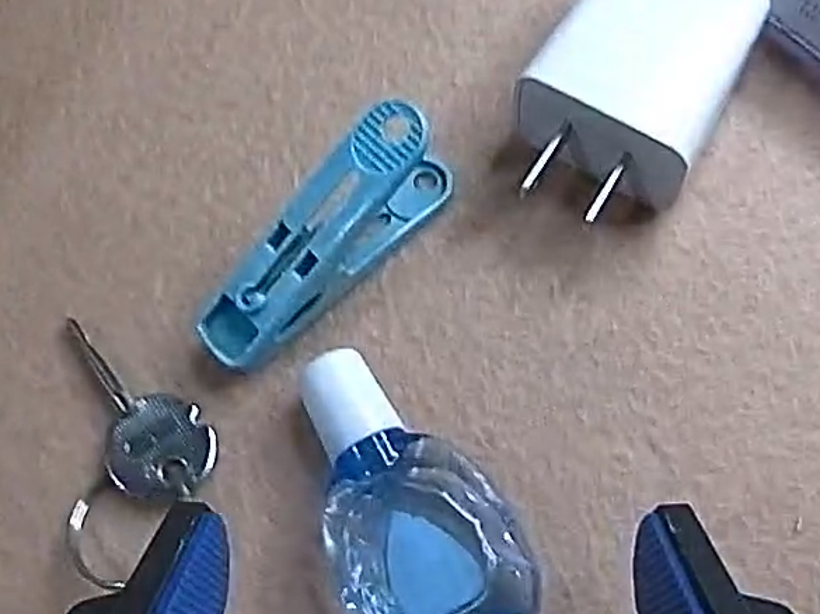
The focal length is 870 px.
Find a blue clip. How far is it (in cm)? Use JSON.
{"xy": [380, 181], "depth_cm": 14.2}
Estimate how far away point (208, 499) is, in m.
0.150
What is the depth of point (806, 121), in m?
0.171
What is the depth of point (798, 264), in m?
0.160
